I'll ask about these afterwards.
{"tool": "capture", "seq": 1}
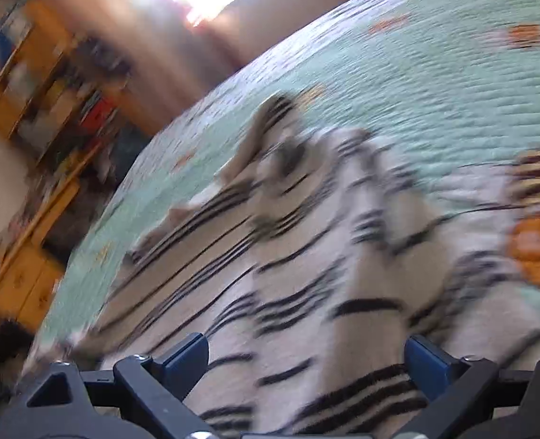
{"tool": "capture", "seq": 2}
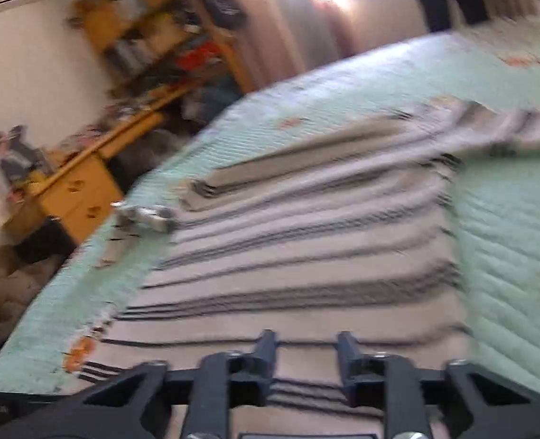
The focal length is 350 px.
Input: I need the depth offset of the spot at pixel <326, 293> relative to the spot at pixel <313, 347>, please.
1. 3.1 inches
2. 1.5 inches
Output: 2. 1.5 inches
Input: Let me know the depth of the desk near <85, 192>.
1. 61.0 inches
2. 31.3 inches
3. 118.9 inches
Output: 1. 61.0 inches
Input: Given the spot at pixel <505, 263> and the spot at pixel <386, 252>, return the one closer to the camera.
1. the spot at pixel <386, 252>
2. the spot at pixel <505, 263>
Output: 2. the spot at pixel <505, 263>
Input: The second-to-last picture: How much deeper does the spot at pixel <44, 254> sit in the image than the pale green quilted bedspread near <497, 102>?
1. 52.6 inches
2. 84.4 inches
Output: 1. 52.6 inches
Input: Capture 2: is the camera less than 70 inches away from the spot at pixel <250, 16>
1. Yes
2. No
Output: 2. No
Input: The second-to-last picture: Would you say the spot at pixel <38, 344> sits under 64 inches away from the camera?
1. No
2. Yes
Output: 2. Yes
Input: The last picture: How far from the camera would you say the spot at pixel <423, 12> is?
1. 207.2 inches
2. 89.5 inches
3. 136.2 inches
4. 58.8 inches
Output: 4. 58.8 inches
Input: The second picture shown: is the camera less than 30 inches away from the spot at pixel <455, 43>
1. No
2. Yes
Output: 1. No
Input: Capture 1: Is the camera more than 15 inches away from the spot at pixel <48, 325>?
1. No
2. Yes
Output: 2. Yes
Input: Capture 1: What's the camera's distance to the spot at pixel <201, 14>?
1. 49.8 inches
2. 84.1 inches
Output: 2. 84.1 inches
